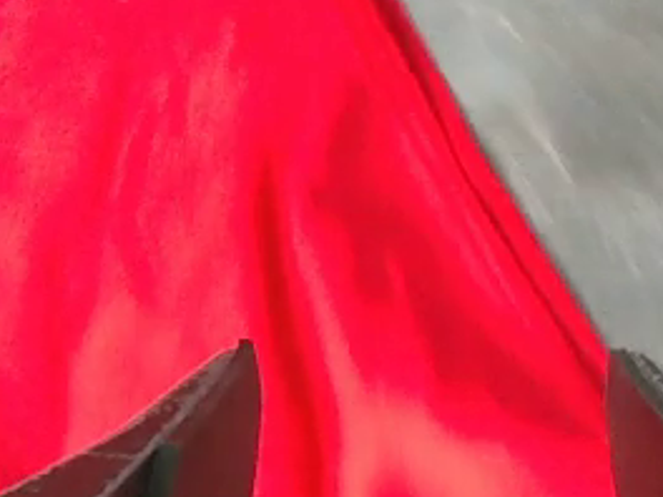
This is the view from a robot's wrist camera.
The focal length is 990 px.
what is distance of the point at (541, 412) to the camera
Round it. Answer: 0.21 m
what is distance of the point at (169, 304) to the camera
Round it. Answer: 0.24 m
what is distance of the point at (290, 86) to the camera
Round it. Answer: 0.21 m
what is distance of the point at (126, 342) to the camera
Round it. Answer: 0.25 m
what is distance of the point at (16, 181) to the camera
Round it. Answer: 0.24 m
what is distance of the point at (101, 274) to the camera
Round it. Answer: 0.24 m
